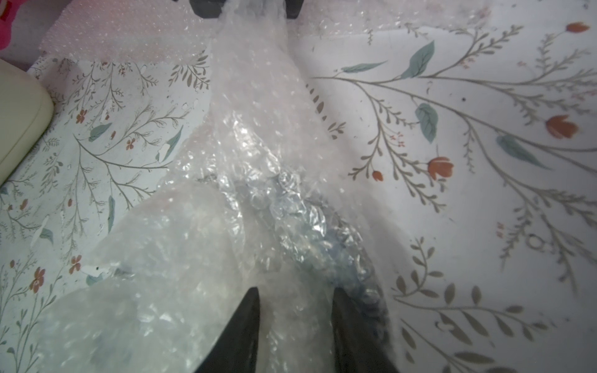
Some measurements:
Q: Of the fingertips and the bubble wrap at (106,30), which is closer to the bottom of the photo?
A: the fingertips
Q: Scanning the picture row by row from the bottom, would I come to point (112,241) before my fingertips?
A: no
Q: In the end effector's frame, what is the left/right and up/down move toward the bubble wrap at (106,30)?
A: left 24.7 cm, up 13.2 cm
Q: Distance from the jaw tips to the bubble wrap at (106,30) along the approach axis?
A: 25.7 cm
